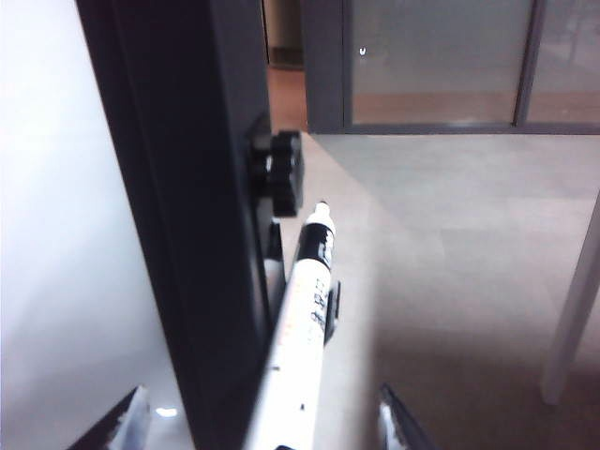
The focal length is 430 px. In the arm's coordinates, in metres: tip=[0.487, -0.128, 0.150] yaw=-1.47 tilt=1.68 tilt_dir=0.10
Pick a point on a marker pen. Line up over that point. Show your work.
Marker pen: at (282, 424)
Going straight down, the gripper lands at: (268, 420)
Offset right in the image ≈ 0.003 m
Offset up in the image ≈ 0.000 m
Image right, in the arm's axes = (cos(yaw), sin(yaw)) = (cos(-1.47), sin(-1.47)) = (0.101, -0.995)
Image up, in the arm's axes = (-sin(yaw), cos(yaw)) = (0.995, 0.101)
Move = offset right · image right + offset up · image up = 0.003 · (0.101, -0.995) + 0.000 · (0.995, 0.101) = (0.000, -0.003) m
Goal = tip + move = (0.487, -0.128) + (0.000, -0.003) = (0.487, -0.131) m
Distance to move = √(0.000² + (-0.003)²) = 0.003 m
Lined up already (within 0.02 m)? 0.003 < 0.02, so yes
